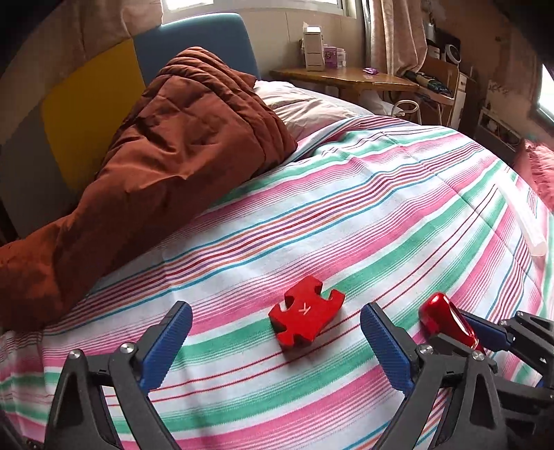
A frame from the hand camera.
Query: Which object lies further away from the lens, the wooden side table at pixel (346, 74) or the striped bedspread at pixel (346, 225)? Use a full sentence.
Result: Of the wooden side table at pixel (346, 74) and the striped bedspread at pixel (346, 225), the one with the larger depth is the wooden side table.
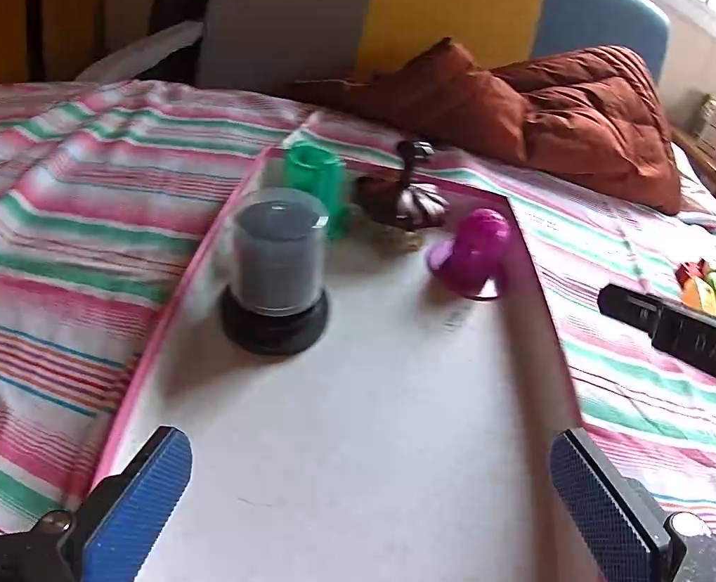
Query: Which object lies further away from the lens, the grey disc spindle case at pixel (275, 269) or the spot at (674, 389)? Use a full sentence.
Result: Of the grey disc spindle case at pixel (275, 269) and the spot at (674, 389), the one with the larger depth is the spot at (674, 389).
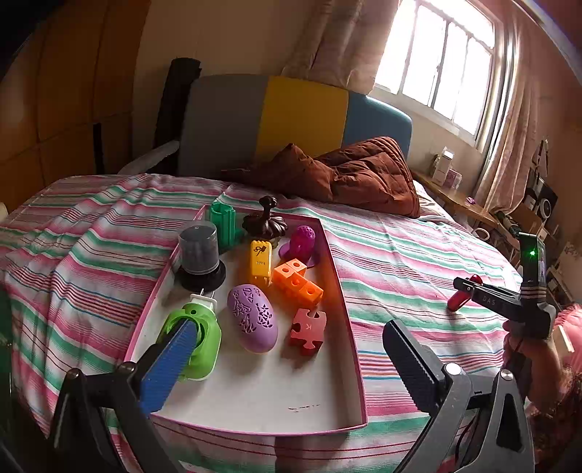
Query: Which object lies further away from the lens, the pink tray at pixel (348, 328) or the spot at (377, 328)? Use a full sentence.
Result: Of the pink tray at pixel (348, 328) and the spot at (377, 328), the one with the larger depth is the spot at (377, 328).
